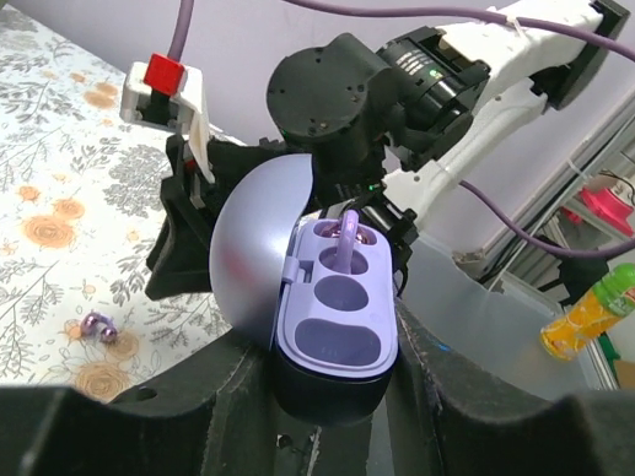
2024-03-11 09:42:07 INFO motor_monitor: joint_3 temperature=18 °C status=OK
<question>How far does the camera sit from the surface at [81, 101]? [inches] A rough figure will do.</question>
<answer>26 inches</answer>
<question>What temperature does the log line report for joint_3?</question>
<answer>The log line reports a temperature of 18 °C for joint_3.</answer>
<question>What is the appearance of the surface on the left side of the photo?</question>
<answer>The surface is white and decorated with a pattern of orange flowers and grey leafy sprigs.</answer>
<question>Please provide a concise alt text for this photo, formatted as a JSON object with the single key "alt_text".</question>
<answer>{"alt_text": "Wrist-camera view of a gripper holding a lavender object with several round openings, with a robot arm in the background."}</answer>
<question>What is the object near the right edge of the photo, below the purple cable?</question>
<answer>It is a bottle with a green upper part and a yellow and orange body.</answer>
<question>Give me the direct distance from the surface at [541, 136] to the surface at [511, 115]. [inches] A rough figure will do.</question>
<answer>11 inches</answer>
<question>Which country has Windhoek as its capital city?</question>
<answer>Windhoek is the capital city of Namibia.</answer>
